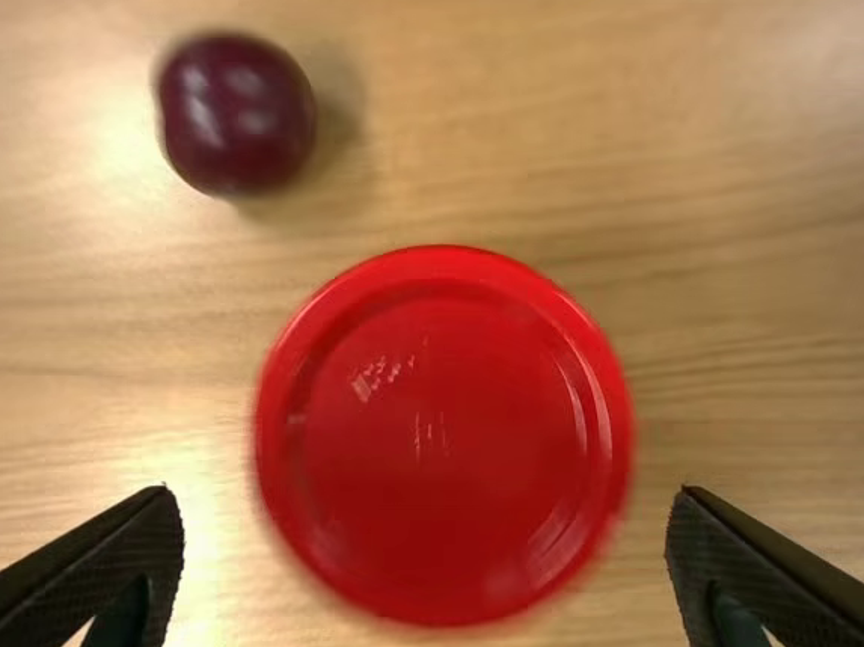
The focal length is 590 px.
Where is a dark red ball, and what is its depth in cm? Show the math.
Location: (238, 110)
Endpoints: (228, 33), (248, 194)
Size in pixels = sqrt((248 - 228)^2 + (194 - 33)^2) = 162 px
Real size ≈ 4.9 cm
Distance = focal length * real size / size in pixels = 590 * 4.9 / 162 = 17.8 cm
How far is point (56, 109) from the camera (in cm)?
22.3
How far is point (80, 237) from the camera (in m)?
0.218
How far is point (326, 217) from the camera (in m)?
0.212
